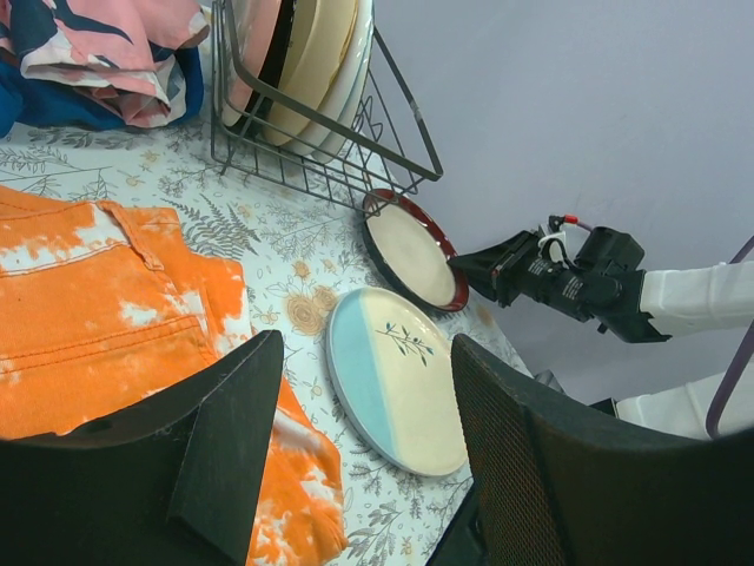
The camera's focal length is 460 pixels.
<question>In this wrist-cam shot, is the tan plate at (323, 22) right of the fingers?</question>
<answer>no</answer>
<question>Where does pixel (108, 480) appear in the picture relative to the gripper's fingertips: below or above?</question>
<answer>Pixel (108, 480) appears below the gripper's fingertips in the picture.</answer>
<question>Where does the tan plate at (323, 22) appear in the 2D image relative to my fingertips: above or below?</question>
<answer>The tan plate at (323, 22) appears above the fingertips in the 2D image.</answer>
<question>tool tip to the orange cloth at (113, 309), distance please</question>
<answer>It measures 193 mm.</answer>
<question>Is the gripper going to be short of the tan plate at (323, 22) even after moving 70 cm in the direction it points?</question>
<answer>no</answer>
